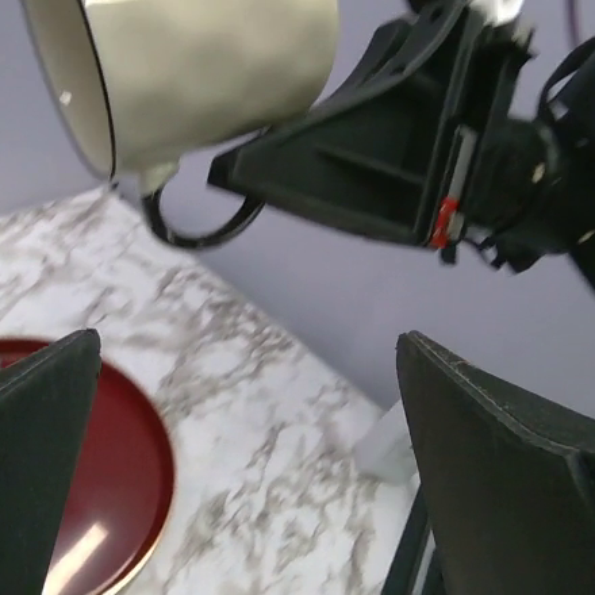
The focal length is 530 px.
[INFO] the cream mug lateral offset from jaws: left: 2 cm
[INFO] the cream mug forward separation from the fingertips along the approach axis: 5 cm
